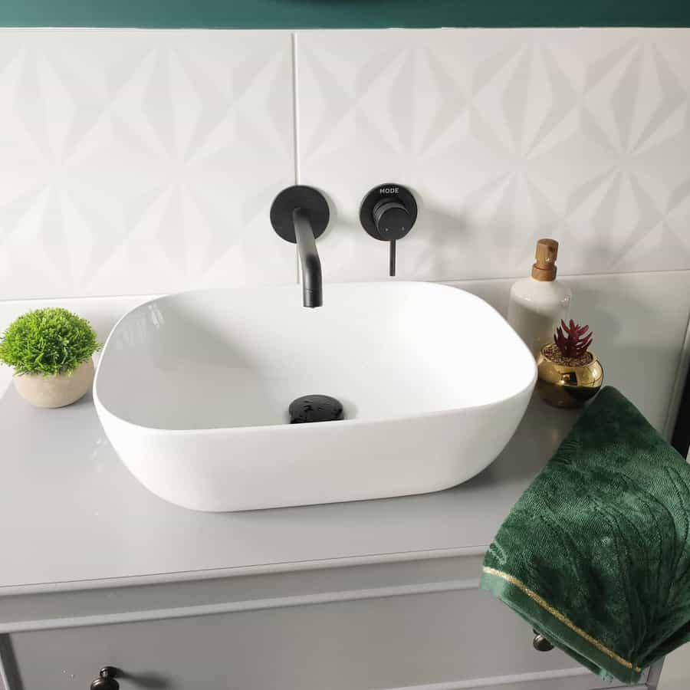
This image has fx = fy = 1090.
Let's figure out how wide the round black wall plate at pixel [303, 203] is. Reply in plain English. Width-wise, the round black wall plate at pixel [303, 203] comes in at 0.07 metres.
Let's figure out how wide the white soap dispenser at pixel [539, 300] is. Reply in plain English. Width-wise, the white soap dispenser at pixel [539, 300] comes in at 0.07 metres.
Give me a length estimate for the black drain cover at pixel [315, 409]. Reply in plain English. Measured end to end, the black drain cover at pixel [315, 409] is approximately 0.06 metres.
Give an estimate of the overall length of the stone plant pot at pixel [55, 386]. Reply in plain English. At full length, the stone plant pot at pixel [55, 386] measures close to 0.09 metres.
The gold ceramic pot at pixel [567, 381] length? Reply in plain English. The span of the gold ceramic pot at pixel [567, 381] along its longest direction is 0.08 metres.
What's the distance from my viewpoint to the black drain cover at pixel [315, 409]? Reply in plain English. From the look of it, the black drain cover at pixel [315, 409] is 1.22 metres from the camera.
